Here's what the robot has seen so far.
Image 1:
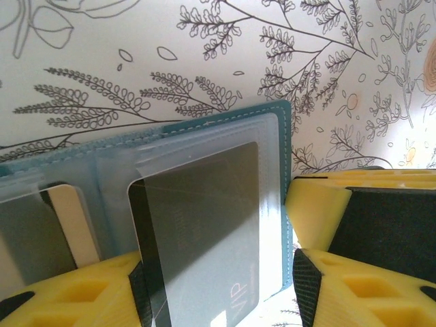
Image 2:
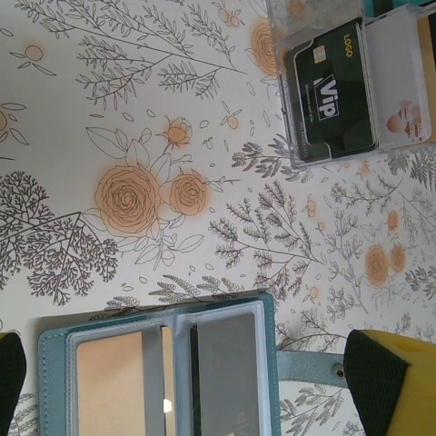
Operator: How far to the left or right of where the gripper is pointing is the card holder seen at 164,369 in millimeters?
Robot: 9 left
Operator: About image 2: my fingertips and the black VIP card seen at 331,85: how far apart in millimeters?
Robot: 238
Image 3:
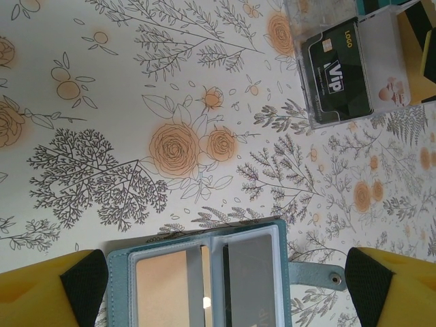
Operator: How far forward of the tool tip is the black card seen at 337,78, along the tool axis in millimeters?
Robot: 208
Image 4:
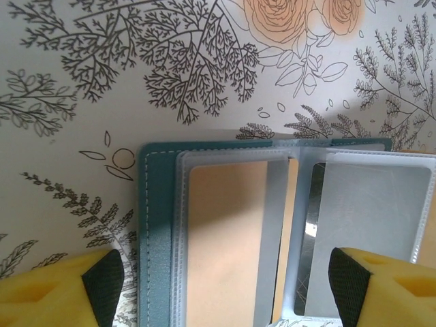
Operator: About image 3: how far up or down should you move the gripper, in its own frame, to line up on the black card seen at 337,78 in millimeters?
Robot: 33 up
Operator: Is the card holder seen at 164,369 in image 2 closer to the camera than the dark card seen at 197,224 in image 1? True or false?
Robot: false
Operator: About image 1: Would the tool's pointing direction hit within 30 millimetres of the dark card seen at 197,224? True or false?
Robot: true
